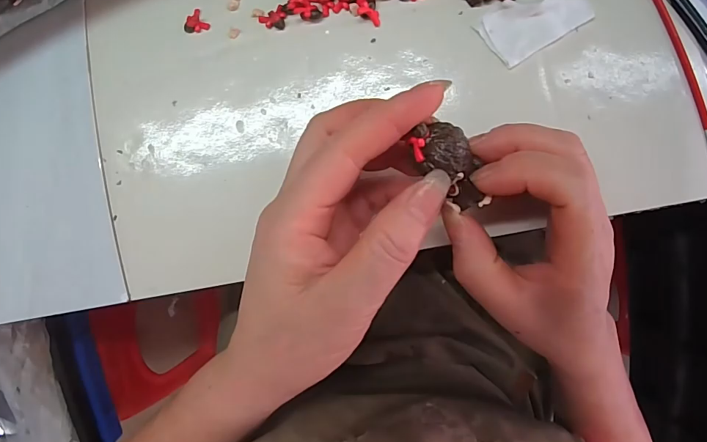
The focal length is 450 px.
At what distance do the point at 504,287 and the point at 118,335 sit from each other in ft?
1.979

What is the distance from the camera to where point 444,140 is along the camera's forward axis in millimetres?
170

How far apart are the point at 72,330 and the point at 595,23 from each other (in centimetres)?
62.2

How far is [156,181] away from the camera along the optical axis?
0.244 meters

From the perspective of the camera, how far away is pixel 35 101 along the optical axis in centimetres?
23.9

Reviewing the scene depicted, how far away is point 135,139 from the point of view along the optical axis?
243 millimetres

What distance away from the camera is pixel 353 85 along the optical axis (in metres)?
0.238

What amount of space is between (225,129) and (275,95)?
33mm

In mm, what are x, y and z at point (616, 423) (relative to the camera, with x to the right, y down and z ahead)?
(178, 126, 239)

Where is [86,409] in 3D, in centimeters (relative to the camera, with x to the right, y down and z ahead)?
(-35.1, 24.5, 48.3)

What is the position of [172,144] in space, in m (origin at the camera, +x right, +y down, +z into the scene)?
(-0.103, -0.046, 0.242)

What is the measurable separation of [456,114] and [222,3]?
14.8 centimetres

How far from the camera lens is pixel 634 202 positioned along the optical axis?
238 millimetres

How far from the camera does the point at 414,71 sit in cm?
23.5

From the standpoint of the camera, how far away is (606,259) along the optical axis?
6.91 inches

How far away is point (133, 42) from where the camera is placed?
9.43 inches

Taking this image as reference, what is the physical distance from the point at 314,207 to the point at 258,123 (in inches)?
3.63

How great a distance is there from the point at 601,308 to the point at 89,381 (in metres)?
0.597
